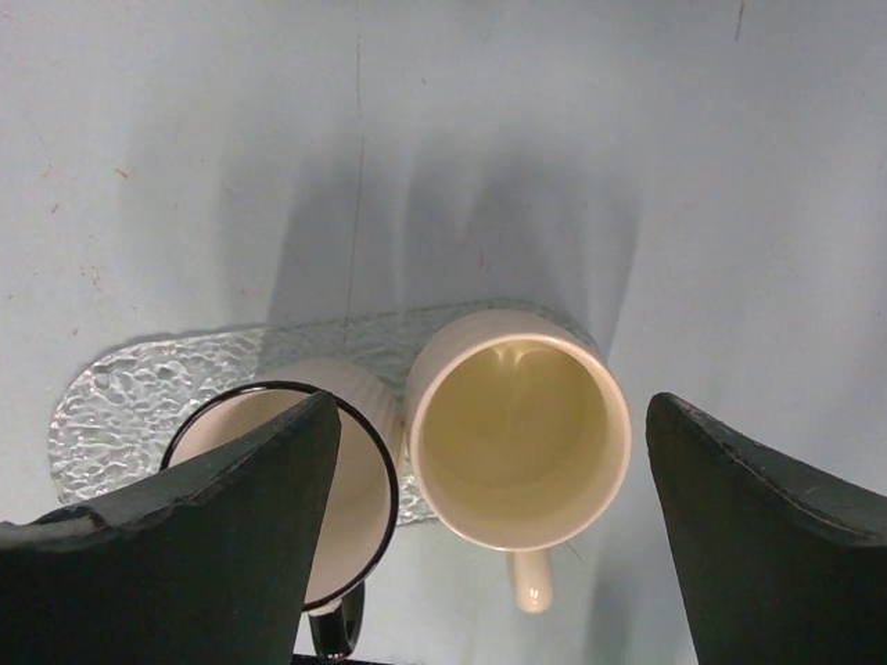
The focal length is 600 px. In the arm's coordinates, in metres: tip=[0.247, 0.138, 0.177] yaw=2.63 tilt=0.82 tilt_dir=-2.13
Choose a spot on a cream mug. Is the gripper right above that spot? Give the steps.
Cream mug: pixel (519, 416)
Going straight down, the gripper lands at: (476, 347)
Offset right in the image ≈ 0.022 m
Offset up in the image ≈ -0.038 m
Image right, in the arm's axes = (cos(yaw), sin(yaw)) = (cos(2.63), sin(2.63)) = (-0.872, 0.490)
Image up, in the arm's axes = (-sin(yaw), cos(yaw)) = (-0.490, -0.872)
Move = offset right × image right + offset up × image up = 0.022 × (-0.872, 0.490) + (-0.038) × (-0.490, -0.872) = (-0.001, 0.044) m
Target = tip + move = (0.247, 0.138) + (-0.001, 0.044) = (0.246, 0.182) m
Distance to move = √((-0.001)² + 0.044²) = 0.044 m
Lined up (within 0.02 m)? 0.044 ≥ 0.02, so no
